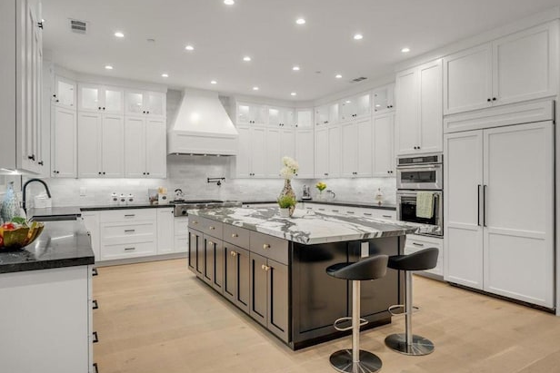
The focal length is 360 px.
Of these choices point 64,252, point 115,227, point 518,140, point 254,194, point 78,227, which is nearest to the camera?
point 64,252

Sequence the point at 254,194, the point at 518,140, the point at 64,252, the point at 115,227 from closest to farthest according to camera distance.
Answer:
1. the point at 64,252
2. the point at 518,140
3. the point at 115,227
4. the point at 254,194

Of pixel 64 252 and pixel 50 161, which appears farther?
pixel 50 161

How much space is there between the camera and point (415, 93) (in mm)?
4897

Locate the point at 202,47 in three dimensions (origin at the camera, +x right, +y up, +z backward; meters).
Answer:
(-0.99, 1.77, -4.55)

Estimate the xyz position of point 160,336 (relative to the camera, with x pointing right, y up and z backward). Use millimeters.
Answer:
(-1027, -1289, -3099)

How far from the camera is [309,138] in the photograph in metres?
7.56

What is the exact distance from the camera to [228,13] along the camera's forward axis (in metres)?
3.64

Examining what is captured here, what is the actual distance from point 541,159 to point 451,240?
1371mm

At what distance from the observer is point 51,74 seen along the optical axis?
499cm

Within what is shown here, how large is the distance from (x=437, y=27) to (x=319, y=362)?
3.65 m

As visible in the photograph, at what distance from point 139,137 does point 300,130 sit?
3221 mm

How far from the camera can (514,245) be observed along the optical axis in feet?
12.5

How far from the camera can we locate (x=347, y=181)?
7.21 meters

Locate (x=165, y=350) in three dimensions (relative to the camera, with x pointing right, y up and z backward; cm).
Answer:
(-90, -129, -283)

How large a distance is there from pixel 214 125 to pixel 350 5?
360 centimetres

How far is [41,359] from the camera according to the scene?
63.3 inches

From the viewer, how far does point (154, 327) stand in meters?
3.29

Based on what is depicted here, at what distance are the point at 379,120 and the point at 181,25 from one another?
11.4 ft

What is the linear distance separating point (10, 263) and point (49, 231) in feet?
3.97

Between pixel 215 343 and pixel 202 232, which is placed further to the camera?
pixel 202 232

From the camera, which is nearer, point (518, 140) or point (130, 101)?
point (518, 140)

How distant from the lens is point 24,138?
1932mm
